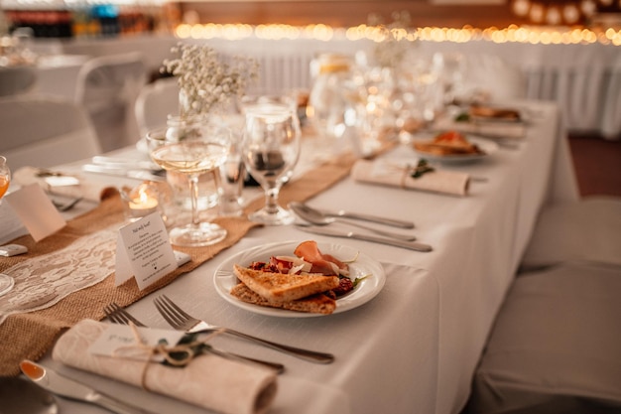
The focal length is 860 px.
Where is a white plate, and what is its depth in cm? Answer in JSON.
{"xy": [287, 249], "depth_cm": 103.4}
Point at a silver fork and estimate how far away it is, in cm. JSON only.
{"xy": [129, 318], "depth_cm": 89.6}
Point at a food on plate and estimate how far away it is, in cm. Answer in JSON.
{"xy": [295, 281], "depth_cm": 90.1}
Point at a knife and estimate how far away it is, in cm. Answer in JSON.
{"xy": [364, 237], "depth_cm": 112.0}
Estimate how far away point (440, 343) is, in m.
1.04
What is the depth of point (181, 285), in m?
1.00
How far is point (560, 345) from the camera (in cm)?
130.7
